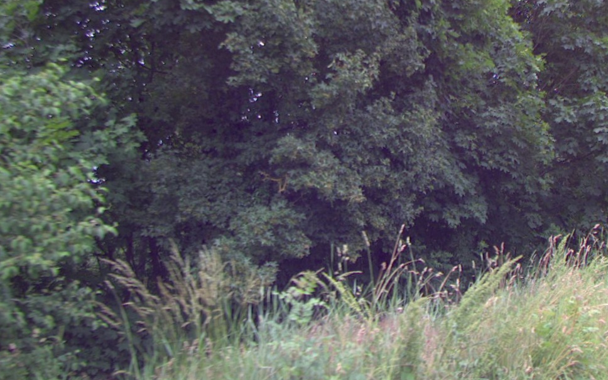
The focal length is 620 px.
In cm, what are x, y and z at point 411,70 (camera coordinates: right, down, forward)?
(127, -136, 736)

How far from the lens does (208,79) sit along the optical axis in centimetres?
708

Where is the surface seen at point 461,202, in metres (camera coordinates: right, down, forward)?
(2.78, 0.21, 10.84)

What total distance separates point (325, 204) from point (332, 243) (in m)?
1.32

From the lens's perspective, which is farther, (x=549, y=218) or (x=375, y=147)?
(x=549, y=218)

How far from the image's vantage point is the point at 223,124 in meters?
8.51

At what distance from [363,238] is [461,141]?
11.4 ft

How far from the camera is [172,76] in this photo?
8.39 meters

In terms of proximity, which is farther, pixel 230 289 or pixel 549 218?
pixel 549 218

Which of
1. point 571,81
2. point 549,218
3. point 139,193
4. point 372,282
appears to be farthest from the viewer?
point 571,81

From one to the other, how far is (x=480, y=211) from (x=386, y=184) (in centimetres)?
374

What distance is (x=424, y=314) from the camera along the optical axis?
10689 millimetres

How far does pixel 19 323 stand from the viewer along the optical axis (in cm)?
865

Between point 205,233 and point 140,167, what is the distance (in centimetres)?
133

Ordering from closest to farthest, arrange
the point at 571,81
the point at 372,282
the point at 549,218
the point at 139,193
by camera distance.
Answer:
the point at 139,193
the point at 372,282
the point at 549,218
the point at 571,81

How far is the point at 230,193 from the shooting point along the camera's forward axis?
8.03 meters

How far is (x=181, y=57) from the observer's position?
701 centimetres

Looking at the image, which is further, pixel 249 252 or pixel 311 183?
pixel 249 252

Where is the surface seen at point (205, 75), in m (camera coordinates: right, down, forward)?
(-1.09, -1.22, 7.02)

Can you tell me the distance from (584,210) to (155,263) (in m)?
8.08

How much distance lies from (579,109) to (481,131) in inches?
82.7

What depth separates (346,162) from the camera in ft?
23.3

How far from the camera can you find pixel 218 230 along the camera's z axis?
26.3 ft
